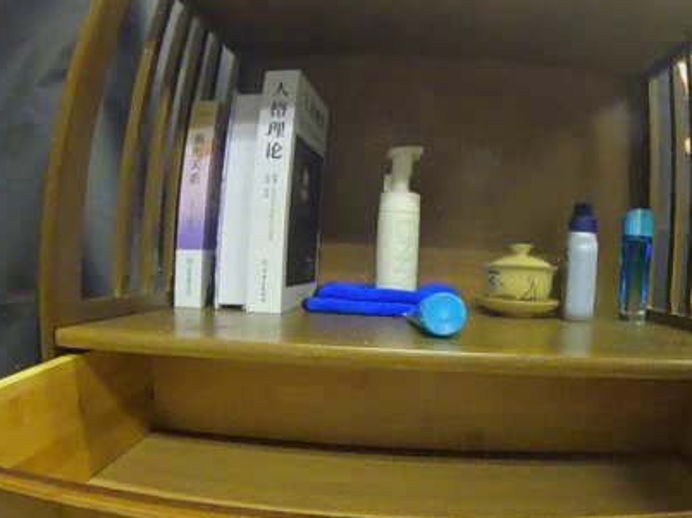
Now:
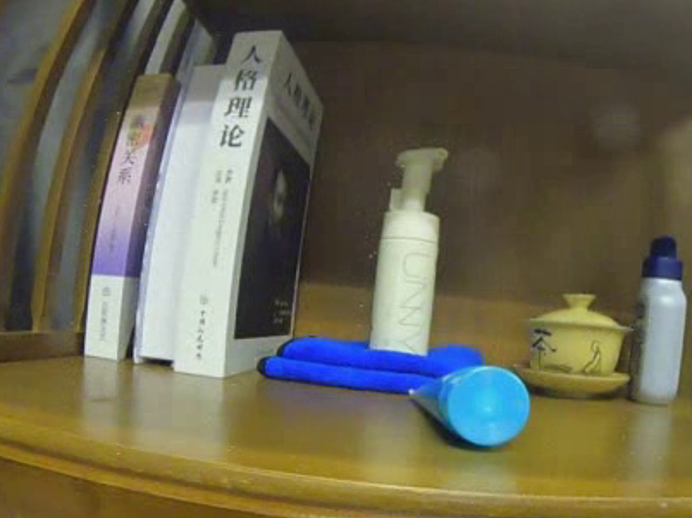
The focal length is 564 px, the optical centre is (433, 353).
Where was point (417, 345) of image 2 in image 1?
[409, 284]
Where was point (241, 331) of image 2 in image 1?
[289, 281]
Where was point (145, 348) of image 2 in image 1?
[222, 298]
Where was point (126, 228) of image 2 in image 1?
[200, 215]
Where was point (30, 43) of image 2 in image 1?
[49, 46]
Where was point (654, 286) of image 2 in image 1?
[576, 237]
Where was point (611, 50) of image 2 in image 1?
[549, 54]
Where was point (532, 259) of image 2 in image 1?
[491, 218]
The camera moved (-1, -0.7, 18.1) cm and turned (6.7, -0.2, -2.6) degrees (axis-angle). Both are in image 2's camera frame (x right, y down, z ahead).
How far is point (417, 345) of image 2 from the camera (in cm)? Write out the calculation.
Match in image 1: (409, 284)
Lens distortion: too large to triangulate
Estimated depth ≈ 39.6 cm
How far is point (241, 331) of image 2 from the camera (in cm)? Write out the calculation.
Match in image 1: (289, 281)
Lens distortion: too large to triangulate
Estimated depth ≈ 35.1 cm
